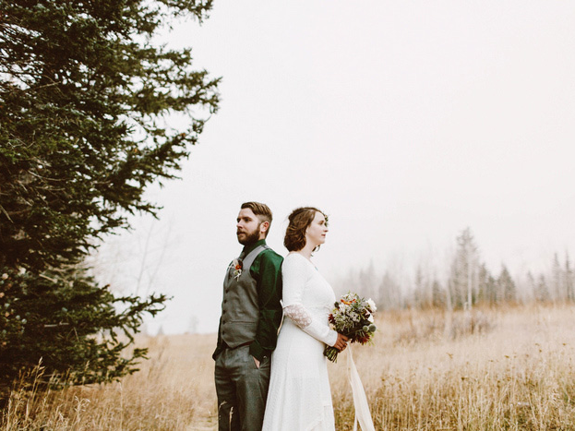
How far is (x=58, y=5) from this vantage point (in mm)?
4704

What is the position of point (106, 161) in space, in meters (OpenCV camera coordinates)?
(-2.56, -0.76, 5.43)

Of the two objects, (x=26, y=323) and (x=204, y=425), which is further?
(x=204, y=425)

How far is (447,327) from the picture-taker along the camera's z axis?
37.8 feet

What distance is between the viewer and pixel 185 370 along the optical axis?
9385 mm

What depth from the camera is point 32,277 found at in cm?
499

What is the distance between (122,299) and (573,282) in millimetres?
19183

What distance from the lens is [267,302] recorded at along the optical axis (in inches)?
127

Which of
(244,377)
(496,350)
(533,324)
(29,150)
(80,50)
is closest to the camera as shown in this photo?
(244,377)

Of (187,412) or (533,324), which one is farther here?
(533,324)

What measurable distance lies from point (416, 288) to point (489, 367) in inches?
1217

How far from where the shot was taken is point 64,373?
193 inches

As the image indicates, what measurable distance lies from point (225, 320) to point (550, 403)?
431 centimetres

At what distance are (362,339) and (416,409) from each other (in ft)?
11.0

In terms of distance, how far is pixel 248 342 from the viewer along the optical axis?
318 cm

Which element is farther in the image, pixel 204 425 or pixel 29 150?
pixel 204 425

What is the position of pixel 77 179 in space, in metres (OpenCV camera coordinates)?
(-2.82, -0.48, 5.13)

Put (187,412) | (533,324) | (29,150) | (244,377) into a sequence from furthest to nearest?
(533,324), (187,412), (29,150), (244,377)

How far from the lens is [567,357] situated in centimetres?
645

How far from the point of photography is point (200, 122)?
5689mm

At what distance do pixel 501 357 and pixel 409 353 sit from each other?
8.27 ft

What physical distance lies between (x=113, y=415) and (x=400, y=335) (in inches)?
348

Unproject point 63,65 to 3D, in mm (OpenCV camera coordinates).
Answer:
(-2918, -1956, 4987)
